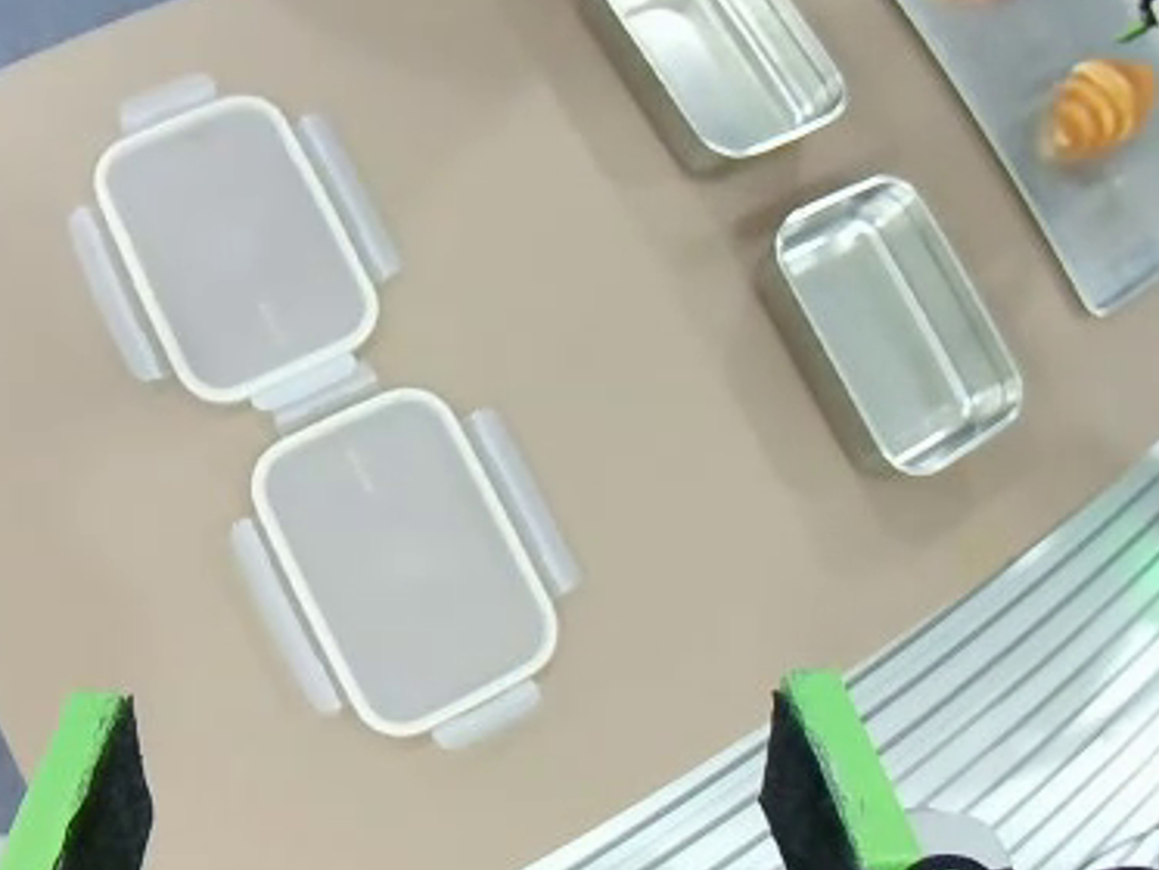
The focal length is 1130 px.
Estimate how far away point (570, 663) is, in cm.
65.2
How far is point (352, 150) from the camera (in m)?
0.712
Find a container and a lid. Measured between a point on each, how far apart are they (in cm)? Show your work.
Container: at (716, 54), depth ~ 77.5 cm
Lid: at (417, 591), depth ~ 64.8 cm
Offset across the image ~ 41.8 cm
Depth offset = 77.5 - 64.8 = 12.7 cm
Distance = sqrt(offset across the image**2 + depth offset**2) = sqrt(41.8**2 + 12.7**2) = 43.7 cm
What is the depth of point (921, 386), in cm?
72.3
